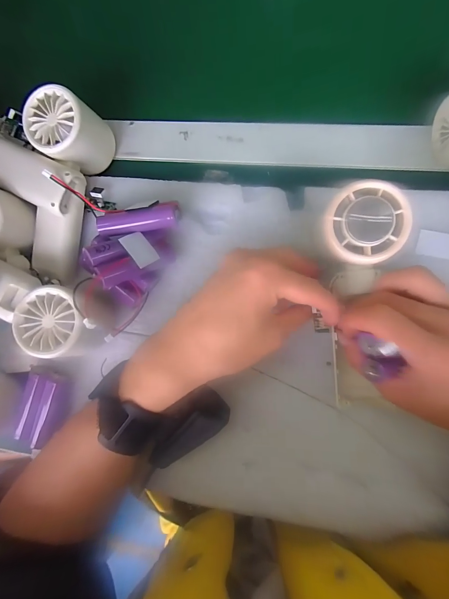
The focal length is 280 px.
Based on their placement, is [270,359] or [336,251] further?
[270,359]

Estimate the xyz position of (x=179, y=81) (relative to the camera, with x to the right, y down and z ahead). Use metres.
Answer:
(-0.082, -0.401, 0.521)

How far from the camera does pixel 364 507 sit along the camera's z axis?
0.723 feet

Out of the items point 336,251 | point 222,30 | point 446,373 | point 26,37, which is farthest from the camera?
point 222,30

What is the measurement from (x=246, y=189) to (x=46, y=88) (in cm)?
18.5

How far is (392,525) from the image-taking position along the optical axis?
21.5 centimetres

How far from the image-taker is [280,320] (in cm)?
18.7

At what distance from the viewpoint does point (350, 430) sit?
23.1 centimetres

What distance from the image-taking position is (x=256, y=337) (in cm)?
17.1

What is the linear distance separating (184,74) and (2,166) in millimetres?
418

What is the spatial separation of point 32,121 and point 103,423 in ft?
0.834

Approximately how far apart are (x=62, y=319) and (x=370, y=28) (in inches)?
24.85

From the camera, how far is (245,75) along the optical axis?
0.540 meters

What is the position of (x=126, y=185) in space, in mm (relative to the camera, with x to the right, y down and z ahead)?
(-93, -108, 270)

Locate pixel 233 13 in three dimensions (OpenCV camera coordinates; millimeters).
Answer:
(16, -489, 484)

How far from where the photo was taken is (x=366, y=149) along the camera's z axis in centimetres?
25.9

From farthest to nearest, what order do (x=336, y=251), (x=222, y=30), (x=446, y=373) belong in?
(x=222, y=30), (x=336, y=251), (x=446, y=373)

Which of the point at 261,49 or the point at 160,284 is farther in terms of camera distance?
the point at 261,49

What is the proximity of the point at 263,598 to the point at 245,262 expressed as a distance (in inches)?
8.85

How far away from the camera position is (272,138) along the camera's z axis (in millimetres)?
271

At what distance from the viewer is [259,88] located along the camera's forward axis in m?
0.554

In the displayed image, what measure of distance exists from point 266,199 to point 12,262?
235 millimetres

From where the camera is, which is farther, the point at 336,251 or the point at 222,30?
the point at 222,30
